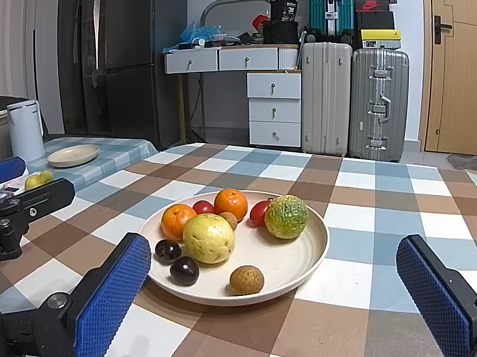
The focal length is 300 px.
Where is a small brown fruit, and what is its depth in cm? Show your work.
Location: (247, 280)
Opposite edges: (229, 280), (264, 280)
Size in pixels = 264 - 229 = 35 px
Actual size ≈ 2.9 cm
Depth = focal length * actual size / size in pixels = 300 * 2.9 / 35 = 24.9 cm
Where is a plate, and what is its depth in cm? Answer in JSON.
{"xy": [75, 155], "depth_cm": 86.0}
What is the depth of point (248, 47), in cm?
185.9
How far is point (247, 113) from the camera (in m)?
2.474
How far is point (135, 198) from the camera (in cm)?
42.9
